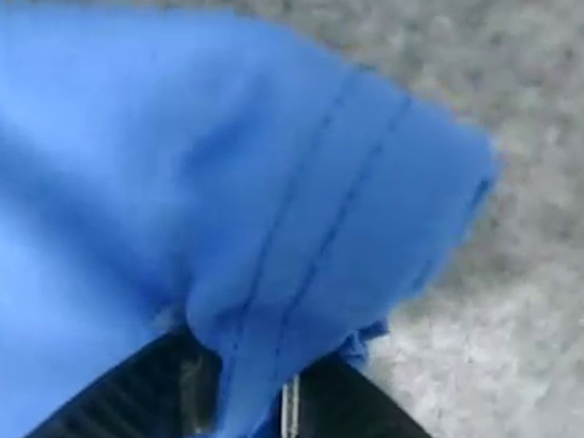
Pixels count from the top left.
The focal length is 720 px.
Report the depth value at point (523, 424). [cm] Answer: 13.7cm, roughly.
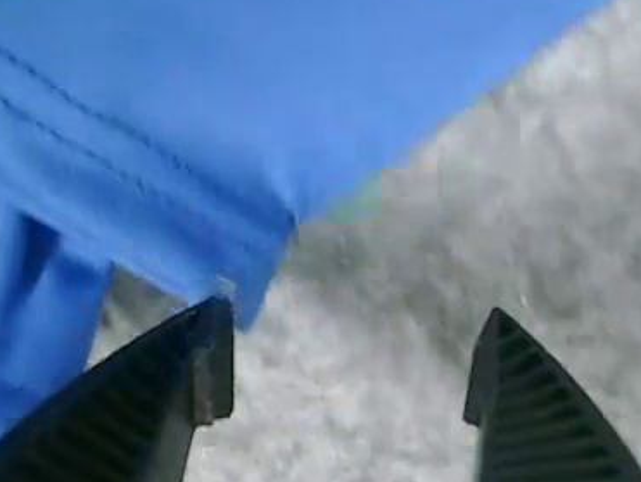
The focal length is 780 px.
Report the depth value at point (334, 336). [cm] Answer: 15.0cm, roughly.
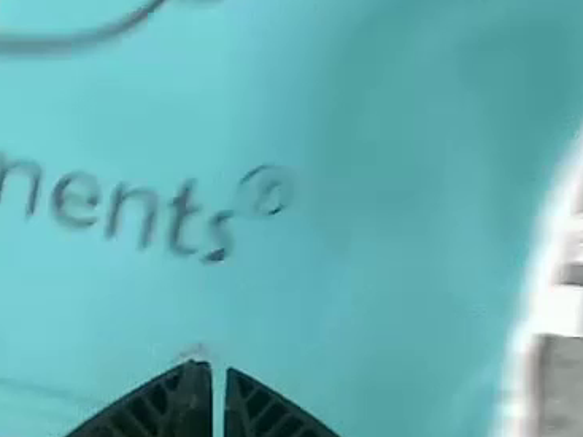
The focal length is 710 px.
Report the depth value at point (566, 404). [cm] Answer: 26.5cm, roughly.
